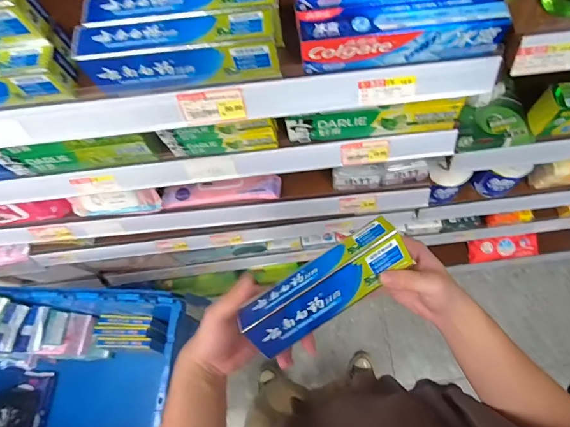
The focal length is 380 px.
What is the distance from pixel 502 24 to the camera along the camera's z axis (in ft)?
1.182

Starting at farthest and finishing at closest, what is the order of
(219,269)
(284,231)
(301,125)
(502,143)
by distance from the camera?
(219,269), (284,231), (502,143), (301,125)

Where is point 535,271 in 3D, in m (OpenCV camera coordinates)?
(1.098, 0.254, 1.580)

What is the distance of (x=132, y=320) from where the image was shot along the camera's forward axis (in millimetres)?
1126

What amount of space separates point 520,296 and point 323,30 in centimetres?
167.7

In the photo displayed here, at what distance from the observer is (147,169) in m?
0.586

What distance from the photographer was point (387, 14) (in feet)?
1.218

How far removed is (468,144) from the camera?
60.9 cm

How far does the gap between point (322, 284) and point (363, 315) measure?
1283mm

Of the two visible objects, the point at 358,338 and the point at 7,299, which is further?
the point at 358,338

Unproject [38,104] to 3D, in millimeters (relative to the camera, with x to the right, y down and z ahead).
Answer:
(-260, -116, 437)

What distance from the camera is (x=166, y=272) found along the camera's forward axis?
1.321 metres

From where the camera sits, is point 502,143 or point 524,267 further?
point 524,267

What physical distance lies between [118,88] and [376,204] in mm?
482

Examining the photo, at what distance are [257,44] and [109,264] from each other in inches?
39.87

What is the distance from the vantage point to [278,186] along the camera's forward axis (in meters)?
0.727

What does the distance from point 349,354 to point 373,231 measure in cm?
135.3

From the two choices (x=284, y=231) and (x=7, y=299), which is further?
(x=284, y=231)

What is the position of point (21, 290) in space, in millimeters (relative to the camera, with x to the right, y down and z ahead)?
(-589, 175, 928)

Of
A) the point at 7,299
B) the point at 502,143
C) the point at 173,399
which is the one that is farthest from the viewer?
the point at 7,299

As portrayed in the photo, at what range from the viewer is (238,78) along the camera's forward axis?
1.343ft

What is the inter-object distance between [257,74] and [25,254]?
88.1cm

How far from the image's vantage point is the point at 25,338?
96.6 cm
